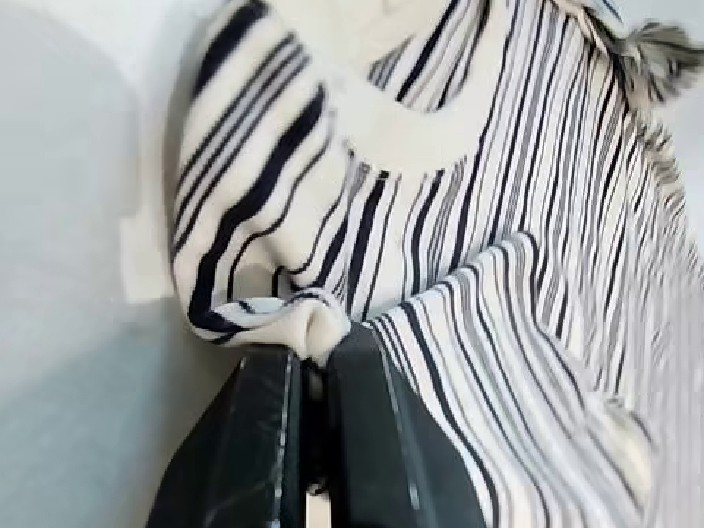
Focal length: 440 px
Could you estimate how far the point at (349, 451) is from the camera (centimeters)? 6.0 centimeters.
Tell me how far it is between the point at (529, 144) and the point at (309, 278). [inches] Looks like 6.4 inches.
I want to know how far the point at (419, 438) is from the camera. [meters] Maybe 0.063 meters.
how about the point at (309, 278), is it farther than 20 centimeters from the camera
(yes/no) no
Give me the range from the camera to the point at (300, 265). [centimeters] Estimated at 10.0 centimeters.
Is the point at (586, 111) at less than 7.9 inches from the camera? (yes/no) no
